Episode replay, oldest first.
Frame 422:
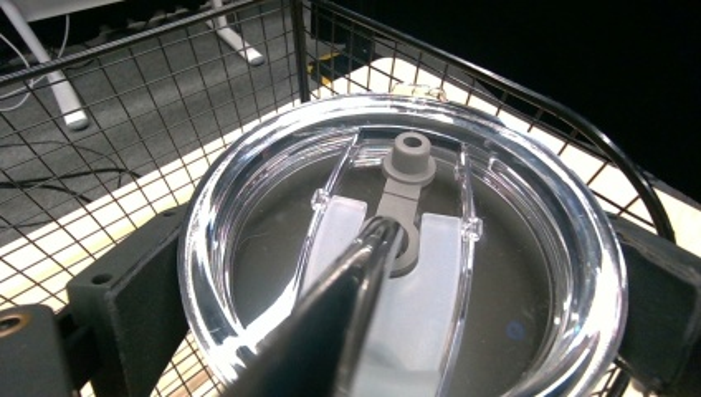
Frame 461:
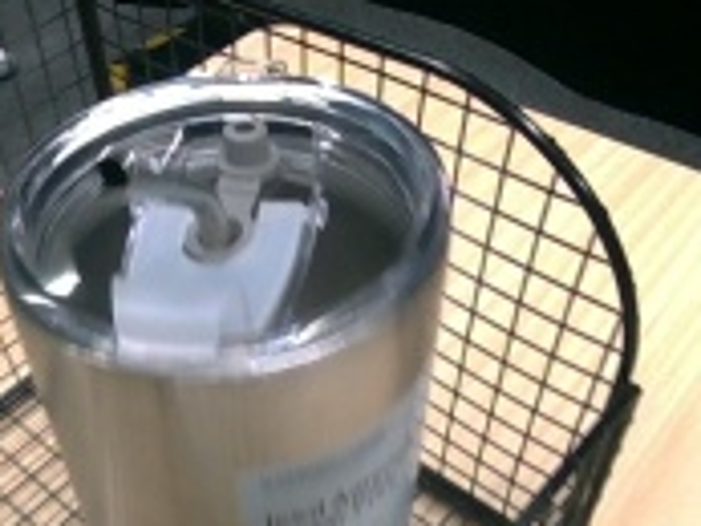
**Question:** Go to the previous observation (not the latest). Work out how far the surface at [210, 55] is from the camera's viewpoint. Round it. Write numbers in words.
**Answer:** One hundred sixty-four centimetres.

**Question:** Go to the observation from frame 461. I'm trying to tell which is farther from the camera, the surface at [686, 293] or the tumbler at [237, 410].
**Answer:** The surface at [686, 293].

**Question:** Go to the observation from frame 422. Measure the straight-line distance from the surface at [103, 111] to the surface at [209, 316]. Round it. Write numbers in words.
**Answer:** One hundred sixty-five centimetres.

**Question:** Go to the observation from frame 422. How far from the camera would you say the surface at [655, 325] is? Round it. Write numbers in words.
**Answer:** Seven centimetres.

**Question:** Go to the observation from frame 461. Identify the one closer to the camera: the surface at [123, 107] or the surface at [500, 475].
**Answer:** The surface at [123, 107].

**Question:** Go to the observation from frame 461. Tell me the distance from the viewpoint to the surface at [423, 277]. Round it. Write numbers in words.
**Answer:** Sixteen centimetres.

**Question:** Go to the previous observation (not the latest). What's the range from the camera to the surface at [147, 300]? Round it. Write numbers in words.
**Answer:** Seven centimetres.

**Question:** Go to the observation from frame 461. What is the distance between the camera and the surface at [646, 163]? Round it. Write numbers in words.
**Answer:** Forty-seven centimetres.

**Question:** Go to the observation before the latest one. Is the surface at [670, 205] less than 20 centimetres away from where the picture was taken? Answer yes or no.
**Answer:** No.

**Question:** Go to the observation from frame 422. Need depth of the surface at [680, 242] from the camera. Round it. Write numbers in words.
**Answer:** Twenty-eight centimetres.

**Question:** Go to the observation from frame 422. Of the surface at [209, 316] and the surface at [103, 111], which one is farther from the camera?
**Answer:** The surface at [103, 111].

